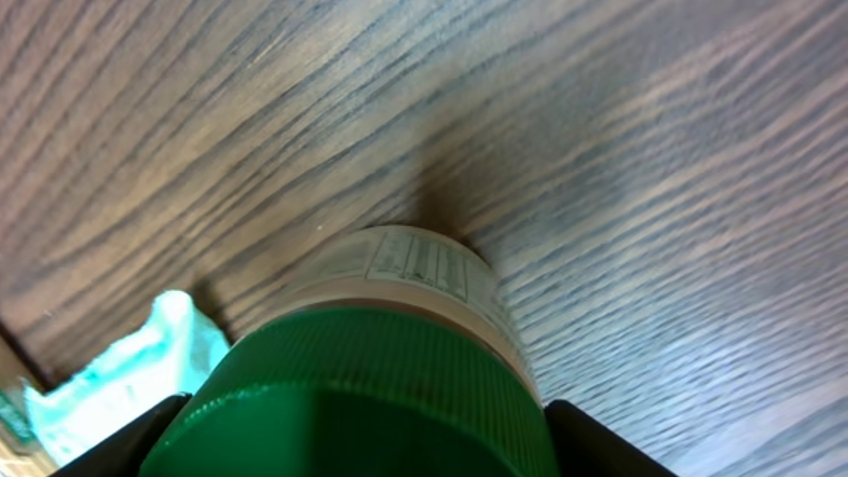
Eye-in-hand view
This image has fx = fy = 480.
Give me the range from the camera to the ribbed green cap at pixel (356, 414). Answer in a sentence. That's 6.0 centimeters.
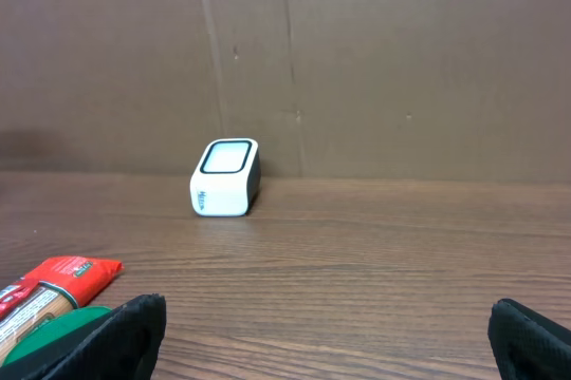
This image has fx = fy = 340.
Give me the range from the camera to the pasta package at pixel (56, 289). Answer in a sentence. That's 34.1 centimeters.
